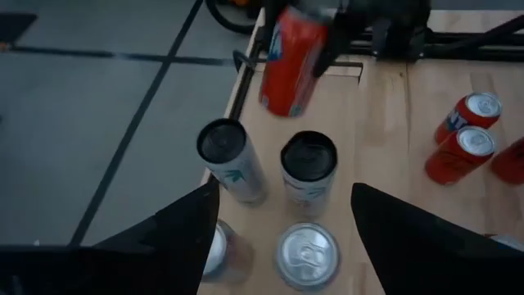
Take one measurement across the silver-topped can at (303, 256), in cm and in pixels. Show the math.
Actual size ≈ 5.7 cm
Edge pixels: (276, 256), (339, 256)
Size in the image = 339 − 276 = 63 px
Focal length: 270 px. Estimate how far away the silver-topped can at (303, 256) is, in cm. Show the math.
Distance from the camera = focal length × actual size / size in the image = 270 × 5.7 / 63 = 24.4 cm
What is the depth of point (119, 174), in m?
1.610
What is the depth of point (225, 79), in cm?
188.3
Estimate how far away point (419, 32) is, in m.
0.630
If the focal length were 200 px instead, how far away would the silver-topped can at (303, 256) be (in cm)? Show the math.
Distance from the camera = focal length × actual size / size in the image = 200 × 5.7 / 63 = 18.1 cm
